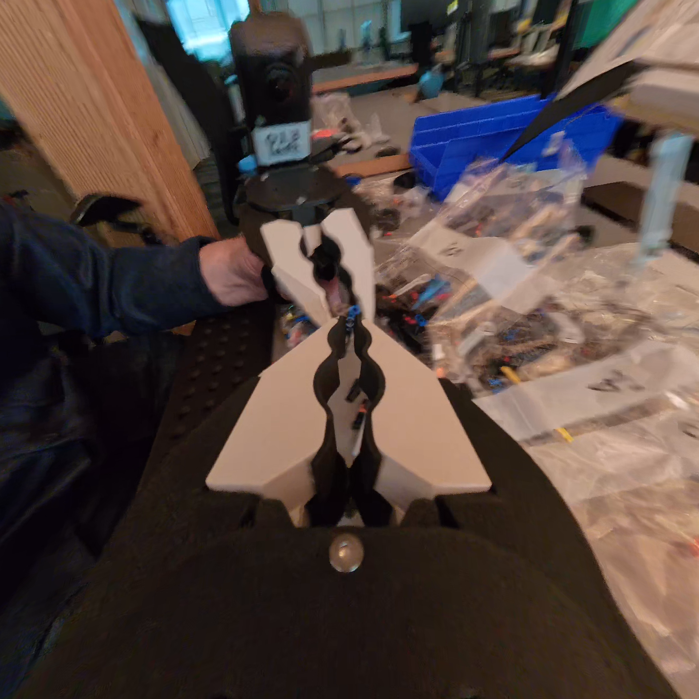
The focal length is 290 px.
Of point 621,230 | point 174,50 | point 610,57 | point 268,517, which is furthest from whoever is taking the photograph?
point 174,50

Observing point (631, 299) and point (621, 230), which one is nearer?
point (631, 299)

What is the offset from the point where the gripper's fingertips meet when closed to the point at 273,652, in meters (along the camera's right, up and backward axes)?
(-0.011, -0.055, 0.113)

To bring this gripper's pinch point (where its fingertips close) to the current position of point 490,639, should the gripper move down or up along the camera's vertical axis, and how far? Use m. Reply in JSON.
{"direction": "down", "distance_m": 0.055}

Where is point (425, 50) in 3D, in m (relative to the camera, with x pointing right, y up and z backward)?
(0.884, 3.494, -3.431)

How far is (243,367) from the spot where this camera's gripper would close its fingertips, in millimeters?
183

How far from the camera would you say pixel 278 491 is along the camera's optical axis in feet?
0.209

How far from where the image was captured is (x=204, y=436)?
7.4 cm

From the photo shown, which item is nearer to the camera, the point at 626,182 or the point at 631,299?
the point at 631,299

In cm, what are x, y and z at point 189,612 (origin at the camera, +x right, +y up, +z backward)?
(-2.3, -3.8, -4.3)

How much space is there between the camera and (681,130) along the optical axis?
9.02 inches

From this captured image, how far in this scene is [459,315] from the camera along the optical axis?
0.882 feet

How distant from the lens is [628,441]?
7.92 inches

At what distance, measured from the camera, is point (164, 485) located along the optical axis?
2.48 inches

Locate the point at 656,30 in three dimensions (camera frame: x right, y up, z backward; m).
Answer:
(0.288, 0.300, -0.275)

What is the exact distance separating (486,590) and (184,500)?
0.189ft

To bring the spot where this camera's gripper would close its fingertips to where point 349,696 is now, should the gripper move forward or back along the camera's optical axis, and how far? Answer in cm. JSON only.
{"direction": "back", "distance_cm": 11.6}

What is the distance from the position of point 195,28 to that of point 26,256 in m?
6.555

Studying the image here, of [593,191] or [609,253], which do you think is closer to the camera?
[609,253]

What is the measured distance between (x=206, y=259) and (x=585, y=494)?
39.2 cm

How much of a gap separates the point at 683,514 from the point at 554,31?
3534 mm

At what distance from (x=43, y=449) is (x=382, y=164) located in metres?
0.761

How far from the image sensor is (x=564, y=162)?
0.406m

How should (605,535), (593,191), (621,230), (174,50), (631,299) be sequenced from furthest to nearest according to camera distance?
(174,50), (593,191), (621,230), (631,299), (605,535)

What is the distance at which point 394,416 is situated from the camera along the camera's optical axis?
0.081 m

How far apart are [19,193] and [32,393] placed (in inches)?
108.47

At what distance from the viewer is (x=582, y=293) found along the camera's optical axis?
27.0cm
